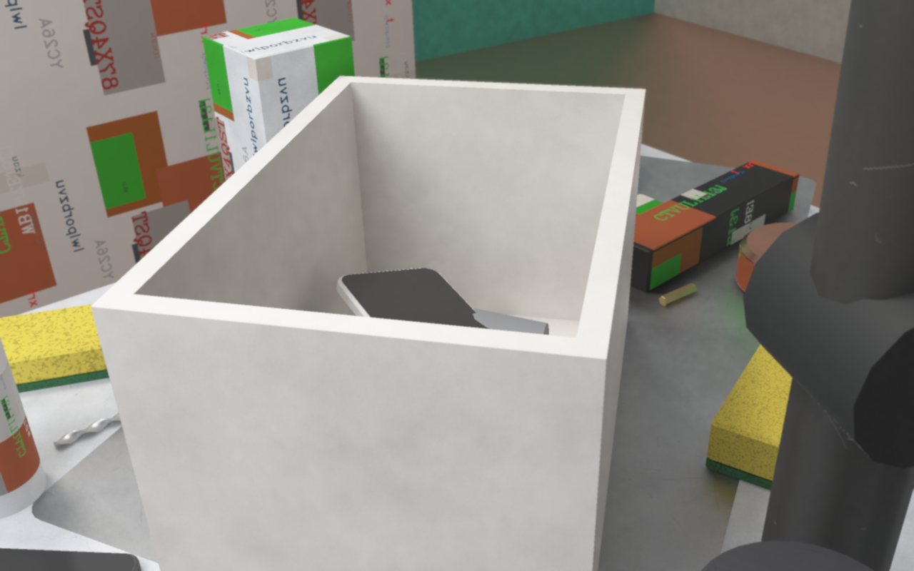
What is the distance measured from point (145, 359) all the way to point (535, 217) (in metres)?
0.318

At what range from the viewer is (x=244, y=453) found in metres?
0.382

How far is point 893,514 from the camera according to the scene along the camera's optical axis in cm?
33.1

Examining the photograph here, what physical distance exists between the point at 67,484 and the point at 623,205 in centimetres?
34.7

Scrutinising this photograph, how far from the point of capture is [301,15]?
3.670 ft

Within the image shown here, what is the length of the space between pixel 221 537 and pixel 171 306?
11.7cm

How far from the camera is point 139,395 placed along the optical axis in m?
0.379

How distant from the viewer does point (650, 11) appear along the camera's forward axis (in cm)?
516.9

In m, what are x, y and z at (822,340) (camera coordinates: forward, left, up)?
(0.298, -0.118, -0.018)

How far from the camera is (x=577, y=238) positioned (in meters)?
0.621

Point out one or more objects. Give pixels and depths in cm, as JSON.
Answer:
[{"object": "box", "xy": [707, 220], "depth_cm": 71.5}]

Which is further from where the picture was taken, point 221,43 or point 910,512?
point 221,43

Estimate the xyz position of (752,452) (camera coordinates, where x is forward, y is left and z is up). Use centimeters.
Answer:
(49.8, -16.0, -9.0)

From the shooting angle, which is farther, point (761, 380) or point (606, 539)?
point (761, 380)

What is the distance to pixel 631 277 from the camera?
69.6 centimetres

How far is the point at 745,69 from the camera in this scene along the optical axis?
13.867 ft

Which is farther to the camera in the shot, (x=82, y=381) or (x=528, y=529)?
(x=82, y=381)

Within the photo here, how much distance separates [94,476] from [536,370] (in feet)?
1.047
